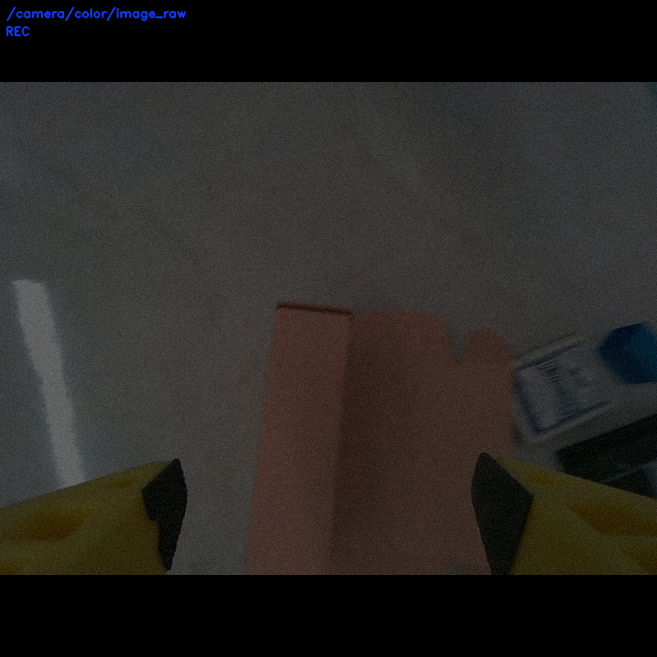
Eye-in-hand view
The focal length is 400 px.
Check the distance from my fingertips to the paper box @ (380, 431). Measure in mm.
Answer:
222
